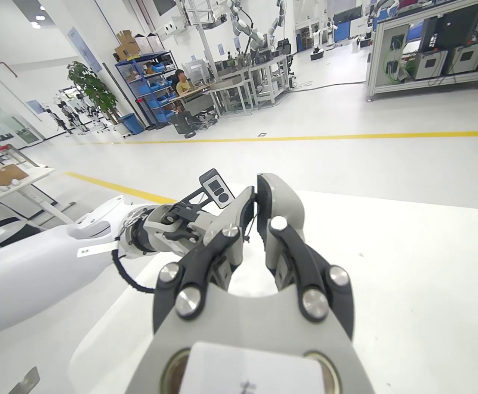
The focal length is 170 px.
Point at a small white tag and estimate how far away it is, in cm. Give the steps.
Pixel: (216, 368)
Edges: (186, 368), (320, 368)
Apparent span = 320 - 186 = 134 px
True span ~ 3.6 cm
Depth = focal length * true span / apparent span = 170 * 3.6 / 134 = 4.6 cm
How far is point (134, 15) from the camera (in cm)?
446.8
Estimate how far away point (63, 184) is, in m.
3.239
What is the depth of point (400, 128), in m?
1.888
